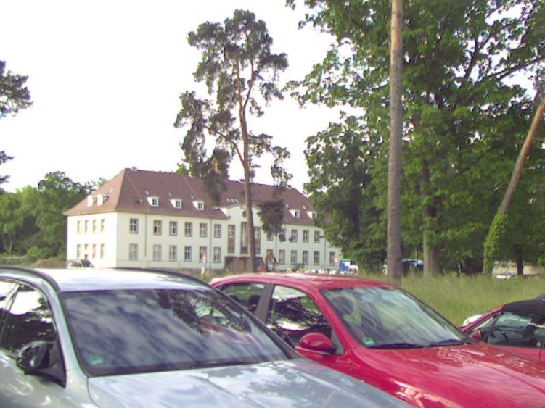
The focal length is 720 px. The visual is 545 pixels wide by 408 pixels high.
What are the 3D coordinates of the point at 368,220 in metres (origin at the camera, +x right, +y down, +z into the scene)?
(9.98, 1.77, 76.45)

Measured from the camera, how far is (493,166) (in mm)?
49742

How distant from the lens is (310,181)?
7857cm

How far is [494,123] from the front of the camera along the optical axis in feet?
158

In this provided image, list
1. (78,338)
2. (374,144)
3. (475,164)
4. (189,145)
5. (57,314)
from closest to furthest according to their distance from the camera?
1. (78,338)
2. (57,314)
3. (475,164)
4. (189,145)
5. (374,144)

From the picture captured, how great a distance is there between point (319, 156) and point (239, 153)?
23.6 m

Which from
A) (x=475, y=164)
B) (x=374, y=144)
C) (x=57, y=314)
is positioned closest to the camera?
(x=57, y=314)

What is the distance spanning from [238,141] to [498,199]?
72.7ft

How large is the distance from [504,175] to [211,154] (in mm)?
23113

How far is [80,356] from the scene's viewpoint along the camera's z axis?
3.48m

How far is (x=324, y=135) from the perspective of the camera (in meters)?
76.4

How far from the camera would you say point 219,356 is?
12.8 ft

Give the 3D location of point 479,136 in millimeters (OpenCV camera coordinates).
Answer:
(15001, -4642, 53897)

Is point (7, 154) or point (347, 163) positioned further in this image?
point (347, 163)

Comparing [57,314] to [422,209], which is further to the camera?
[422,209]

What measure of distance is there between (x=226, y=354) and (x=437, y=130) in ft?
162

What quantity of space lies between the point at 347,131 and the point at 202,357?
239 ft

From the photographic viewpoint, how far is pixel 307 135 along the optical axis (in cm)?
7787

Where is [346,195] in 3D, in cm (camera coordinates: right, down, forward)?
(753, -80, 7512)

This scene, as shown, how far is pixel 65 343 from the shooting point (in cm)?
367

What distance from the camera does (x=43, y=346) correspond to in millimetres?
3611

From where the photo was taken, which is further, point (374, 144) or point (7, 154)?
point (374, 144)

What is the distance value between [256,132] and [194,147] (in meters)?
5.93
